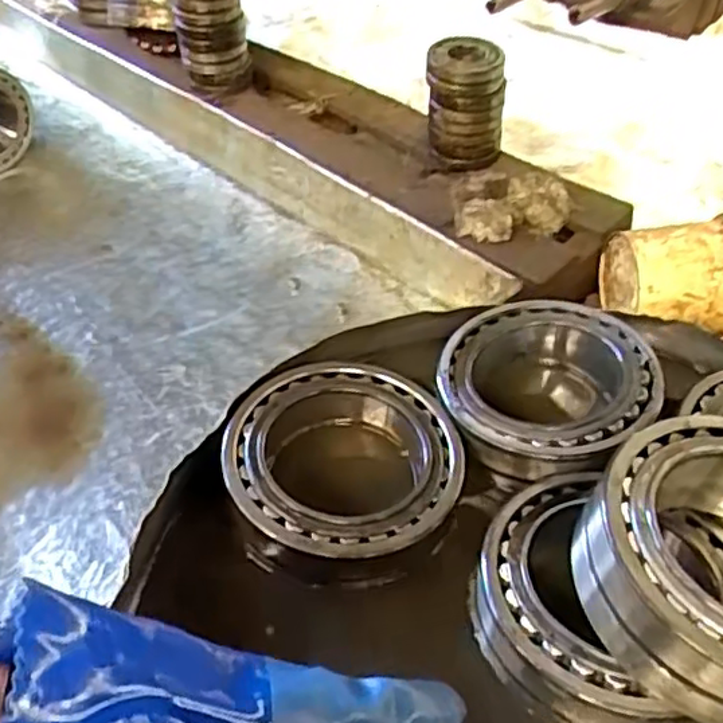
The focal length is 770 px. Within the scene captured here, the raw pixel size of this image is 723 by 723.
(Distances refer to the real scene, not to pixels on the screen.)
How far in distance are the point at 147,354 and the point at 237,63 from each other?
0.593 meters

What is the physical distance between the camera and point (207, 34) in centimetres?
122.8

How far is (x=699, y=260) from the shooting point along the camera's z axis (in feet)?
3.165

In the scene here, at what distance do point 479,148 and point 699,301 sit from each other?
0.403 m

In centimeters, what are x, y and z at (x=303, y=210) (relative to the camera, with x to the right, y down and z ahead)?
(-8.1, -20.9, 107.0)

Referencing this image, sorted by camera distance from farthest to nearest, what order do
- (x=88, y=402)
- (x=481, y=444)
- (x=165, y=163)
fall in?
(x=165, y=163) → (x=88, y=402) → (x=481, y=444)

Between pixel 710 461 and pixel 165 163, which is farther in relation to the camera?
pixel 165 163

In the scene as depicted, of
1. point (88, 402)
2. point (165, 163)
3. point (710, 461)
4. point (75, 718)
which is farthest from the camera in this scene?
point (165, 163)

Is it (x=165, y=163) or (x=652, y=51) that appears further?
(x=652, y=51)

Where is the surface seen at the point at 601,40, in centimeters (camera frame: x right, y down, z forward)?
(50.5, -67.5, 163.0)

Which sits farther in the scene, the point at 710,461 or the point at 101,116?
the point at 101,116

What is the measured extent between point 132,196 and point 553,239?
60.7cm

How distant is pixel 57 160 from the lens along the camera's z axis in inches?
47.15

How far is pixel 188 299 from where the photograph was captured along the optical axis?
0.990 meters

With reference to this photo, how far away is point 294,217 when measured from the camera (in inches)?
42.59

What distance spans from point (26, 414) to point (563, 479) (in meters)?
0.607

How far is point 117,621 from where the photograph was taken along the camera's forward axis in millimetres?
304

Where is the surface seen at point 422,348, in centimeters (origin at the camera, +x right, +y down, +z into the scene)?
(5.2, -1.1, 65.7)

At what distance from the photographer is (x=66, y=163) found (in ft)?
3.901

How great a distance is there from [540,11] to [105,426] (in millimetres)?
1290

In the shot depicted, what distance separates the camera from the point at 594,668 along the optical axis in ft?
1.390

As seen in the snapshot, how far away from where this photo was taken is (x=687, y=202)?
1326 millimetres

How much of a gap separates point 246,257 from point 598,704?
2.507 feet
